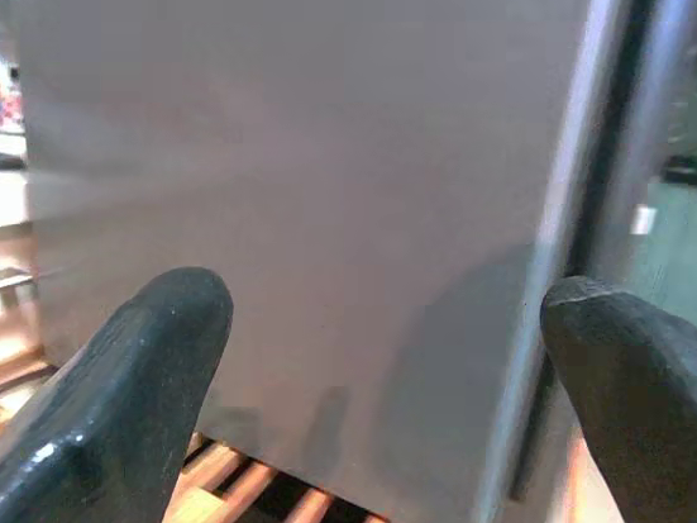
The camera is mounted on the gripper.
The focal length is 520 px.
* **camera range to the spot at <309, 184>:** 28 cm
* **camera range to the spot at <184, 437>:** 8 cm
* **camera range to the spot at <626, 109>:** 22 cm
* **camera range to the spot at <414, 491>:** 33 cm
